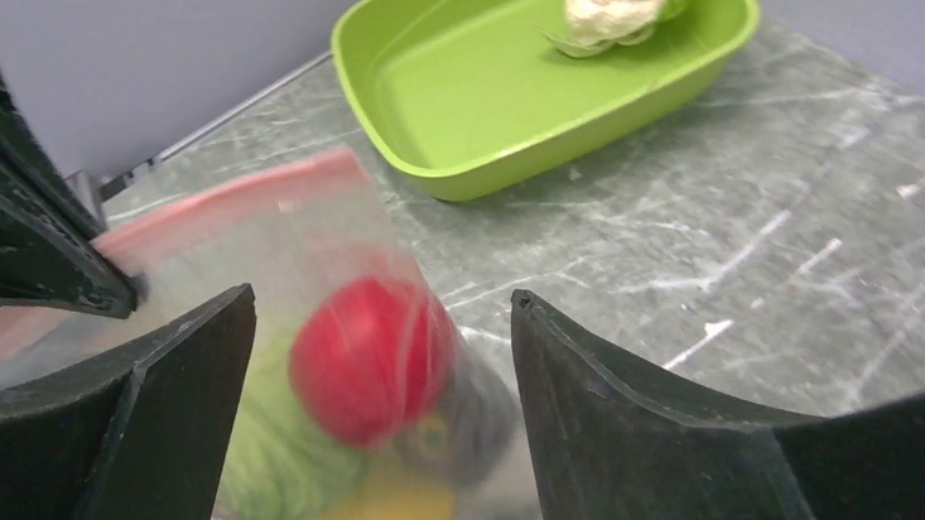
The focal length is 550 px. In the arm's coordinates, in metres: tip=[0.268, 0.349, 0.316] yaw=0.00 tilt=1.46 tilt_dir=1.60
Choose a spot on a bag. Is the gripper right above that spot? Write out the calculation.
Bag: at (380, 441)
Going straight down, the gripper lands at: (495, 483)
Gap right in the image ≈ -0.033 m
Gap up in the image ≈ -0.009 m (as if seen from straight overhead; perspective puts the point's pixel above the landing spot)
Image right, in the arm's axes = (cos(yaw), sin(yaw)) = (cos(0.00), sin(0.00)) = (1.000, 0.000)
Image up, in the arm's axes = (-sin(yaw), cos(yaw)) = (0.000, 1.000)
Move = gap right × image right + gap up × image up = -0.033 × (1.000, 0.000) + (-0.009) × (0.000, 1.000) = (-0.033, -0.009) m
Goal = tip + move = (0.268, 0.349) + (-0.033, -0.009) = (0.235, 0.340) m
Distance to move = √((-0.033)² + (-0.009)²) = 0.034 m
Lined up (within 0.02 m)? 0.034 ≥ 0.02, so no
